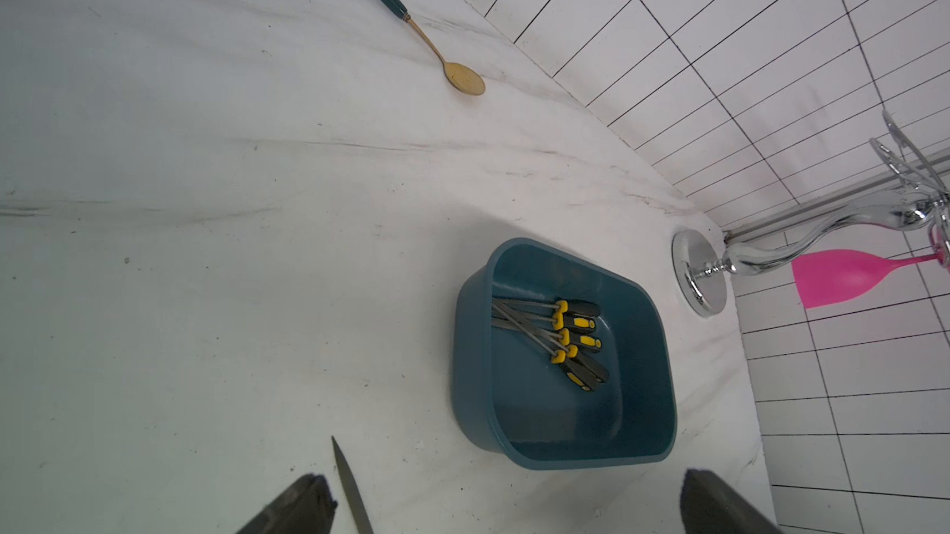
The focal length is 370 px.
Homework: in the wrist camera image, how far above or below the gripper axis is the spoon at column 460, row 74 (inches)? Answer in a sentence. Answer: The vertical component of the spoon at column 460, row 74's offset from the gripper axis, in the wrist image, is 3.5 in up.
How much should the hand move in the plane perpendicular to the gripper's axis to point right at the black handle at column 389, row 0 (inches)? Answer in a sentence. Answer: To center the black handle at column 389, row 0 on the tool axis, the gripper moves 4.1 in to the left and 5.9 in up.
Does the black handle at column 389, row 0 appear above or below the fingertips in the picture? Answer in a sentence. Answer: In the picture, the black handle at column 389, row 0 is above the fingertips.
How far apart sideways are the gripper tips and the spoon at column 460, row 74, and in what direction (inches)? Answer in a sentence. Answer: I need to move sideways to line up with the spoon at column 460, row 74, and the move is 1.4 in to the left.
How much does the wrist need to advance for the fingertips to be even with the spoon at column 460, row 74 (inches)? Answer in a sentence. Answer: The spoon at column 460, row 74 lies ahead of the gripper tips, along the gripper axis, by 15.6 in.
